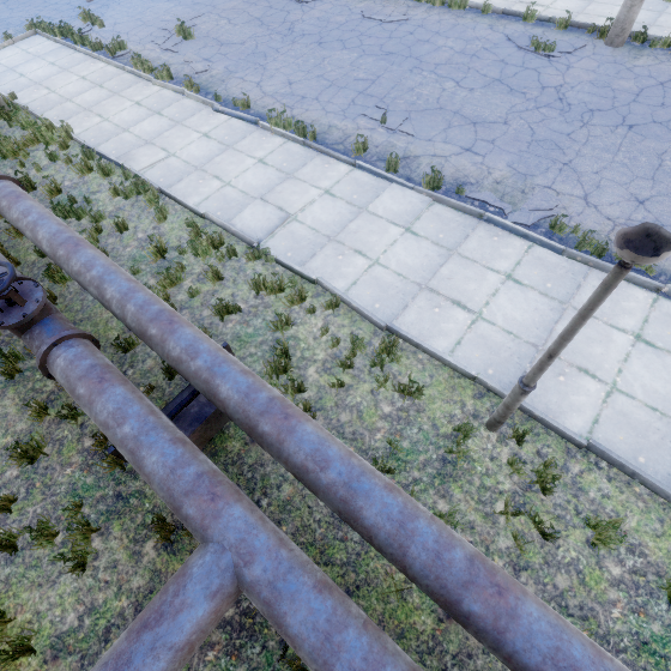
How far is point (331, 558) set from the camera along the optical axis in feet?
14.5

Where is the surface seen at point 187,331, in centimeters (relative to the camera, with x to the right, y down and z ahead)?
(-185, -5, 474)

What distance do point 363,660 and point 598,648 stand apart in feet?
5.95

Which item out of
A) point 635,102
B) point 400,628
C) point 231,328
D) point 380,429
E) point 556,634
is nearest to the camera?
point 556,634

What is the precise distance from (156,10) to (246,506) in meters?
18.9

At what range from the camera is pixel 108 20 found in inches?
564

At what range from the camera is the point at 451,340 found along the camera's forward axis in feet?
19.4

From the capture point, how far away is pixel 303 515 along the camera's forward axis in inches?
185

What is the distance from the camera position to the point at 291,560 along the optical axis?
3.38m

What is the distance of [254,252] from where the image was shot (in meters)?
6.90

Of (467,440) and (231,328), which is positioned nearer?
(467,440)

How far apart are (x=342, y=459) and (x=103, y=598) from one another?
10.8 feet

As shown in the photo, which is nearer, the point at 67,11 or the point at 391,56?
the point at 391,56

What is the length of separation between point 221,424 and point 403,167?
6.51 meters

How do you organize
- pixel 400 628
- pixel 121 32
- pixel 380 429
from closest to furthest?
1. pixel 400 628
2. pixel 380 429
3. pixel 121 32

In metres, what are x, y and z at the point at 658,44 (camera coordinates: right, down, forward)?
(8.55, -7.71, 10.35)

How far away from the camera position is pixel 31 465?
17.1 feet

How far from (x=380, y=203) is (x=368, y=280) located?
79.7 inches

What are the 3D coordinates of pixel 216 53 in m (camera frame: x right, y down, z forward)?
(-3.82, -9.00, 12.11)

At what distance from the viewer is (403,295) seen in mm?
6436

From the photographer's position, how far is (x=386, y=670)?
2924 mm

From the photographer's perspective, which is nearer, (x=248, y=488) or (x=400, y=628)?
(x=400, y=628)

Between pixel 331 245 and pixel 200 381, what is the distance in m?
3.85
